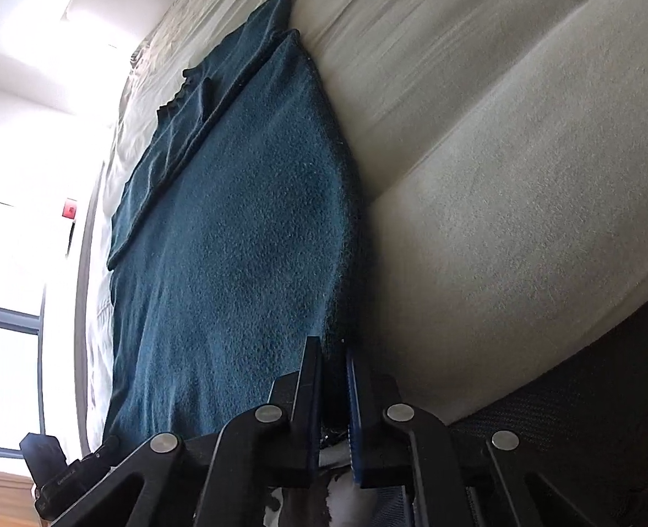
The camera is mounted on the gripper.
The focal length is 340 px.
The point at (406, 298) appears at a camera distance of 6.3 in.
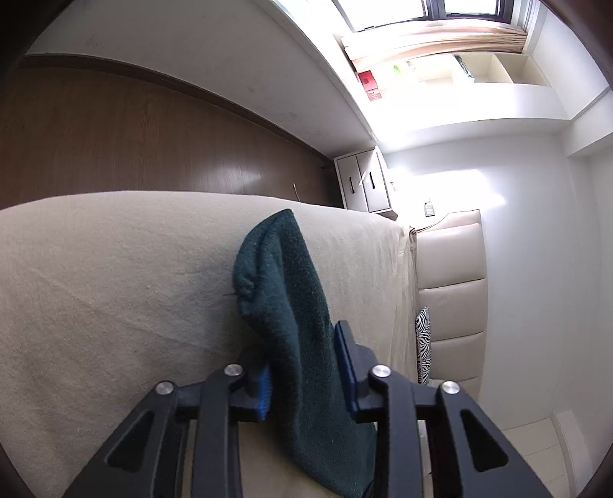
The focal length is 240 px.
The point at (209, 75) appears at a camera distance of 23.1 in.
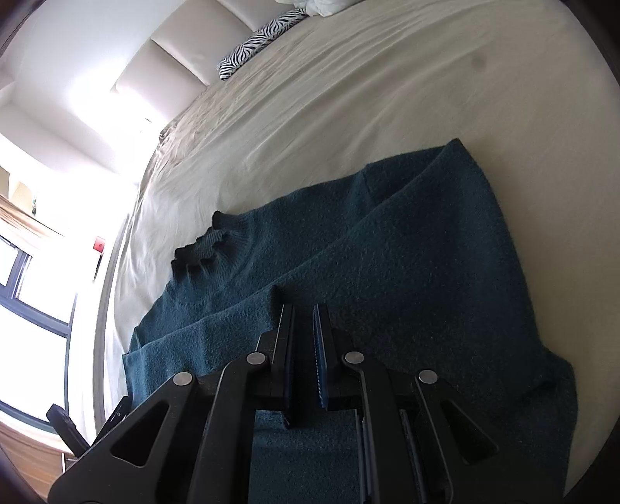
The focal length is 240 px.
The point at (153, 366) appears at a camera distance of 9.2 in.
